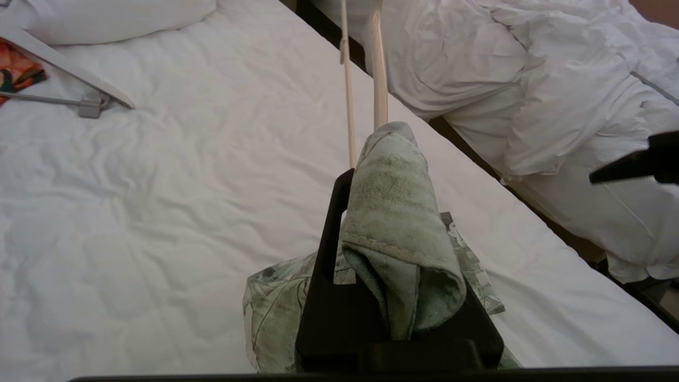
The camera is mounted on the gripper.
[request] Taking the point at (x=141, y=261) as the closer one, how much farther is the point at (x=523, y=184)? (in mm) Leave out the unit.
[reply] 667
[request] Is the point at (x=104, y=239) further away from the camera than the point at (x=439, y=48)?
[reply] Nope.
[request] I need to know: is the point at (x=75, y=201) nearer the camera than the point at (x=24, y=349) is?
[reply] Nope.
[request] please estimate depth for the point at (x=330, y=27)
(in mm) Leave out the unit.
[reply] 1587
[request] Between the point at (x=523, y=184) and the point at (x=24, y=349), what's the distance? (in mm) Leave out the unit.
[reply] 1163
